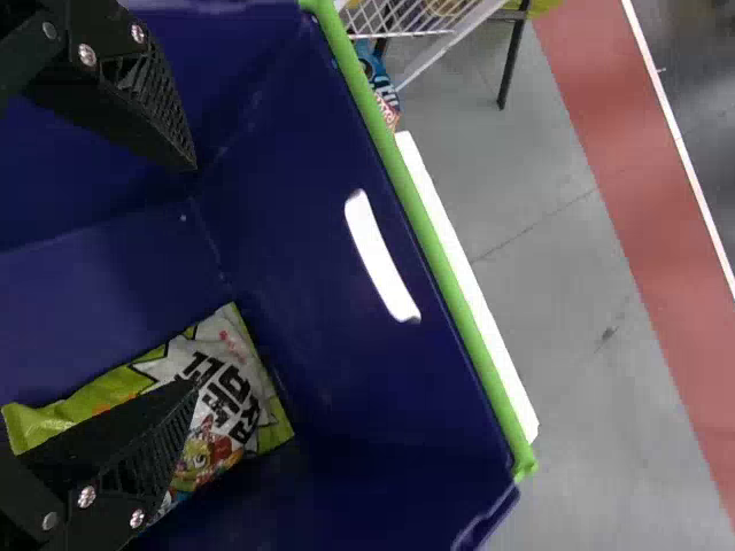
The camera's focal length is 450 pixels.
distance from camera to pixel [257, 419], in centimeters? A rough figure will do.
about 51 cm
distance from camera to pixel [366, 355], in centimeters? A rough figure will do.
about 39 cm
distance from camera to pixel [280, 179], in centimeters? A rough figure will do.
about 39 cm
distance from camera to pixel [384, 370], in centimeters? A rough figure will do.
about 38 cm
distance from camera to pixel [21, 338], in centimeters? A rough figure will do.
about 41 cm
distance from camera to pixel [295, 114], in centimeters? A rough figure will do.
about 35 cm
